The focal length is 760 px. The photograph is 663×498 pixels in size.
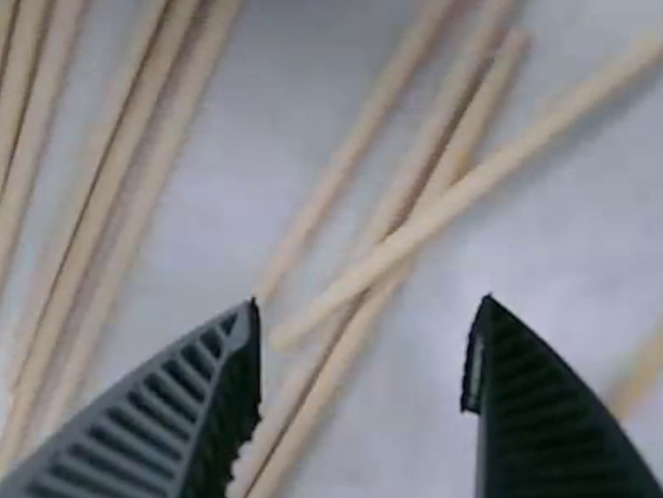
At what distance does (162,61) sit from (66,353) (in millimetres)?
85

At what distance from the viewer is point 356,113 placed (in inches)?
6.77

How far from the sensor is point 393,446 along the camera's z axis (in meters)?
0.198

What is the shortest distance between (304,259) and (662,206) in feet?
0.265

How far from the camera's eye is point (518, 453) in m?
0.096

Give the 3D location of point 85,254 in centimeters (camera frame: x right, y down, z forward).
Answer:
(-6.4, 0.1, 19.5)

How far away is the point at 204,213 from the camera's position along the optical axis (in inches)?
7.36

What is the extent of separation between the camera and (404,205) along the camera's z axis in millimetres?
177

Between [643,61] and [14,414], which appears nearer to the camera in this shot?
[643,61]

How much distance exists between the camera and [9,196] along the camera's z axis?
19.4 cm

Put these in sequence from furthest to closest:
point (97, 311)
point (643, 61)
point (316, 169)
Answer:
point (97, 311)
point (316, 169)
point (643, 61)

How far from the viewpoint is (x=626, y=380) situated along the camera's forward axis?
0.595ft

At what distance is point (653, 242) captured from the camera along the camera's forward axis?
0.556ft

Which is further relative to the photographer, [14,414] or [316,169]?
[14,414]

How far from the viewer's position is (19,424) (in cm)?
21.9

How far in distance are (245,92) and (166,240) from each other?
0.044m

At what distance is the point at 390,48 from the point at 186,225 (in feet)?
0.219

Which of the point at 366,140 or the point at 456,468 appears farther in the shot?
the point at 456,468

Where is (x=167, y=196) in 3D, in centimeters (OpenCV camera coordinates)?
(-4.1, -1.3, 18.8)

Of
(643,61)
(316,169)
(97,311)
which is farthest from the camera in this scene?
(97,311)

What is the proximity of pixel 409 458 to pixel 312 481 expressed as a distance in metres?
0.027

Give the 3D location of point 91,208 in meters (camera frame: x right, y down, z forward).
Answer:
(-0.061, -0.010, 0.192)

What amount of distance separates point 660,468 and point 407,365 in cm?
6.3
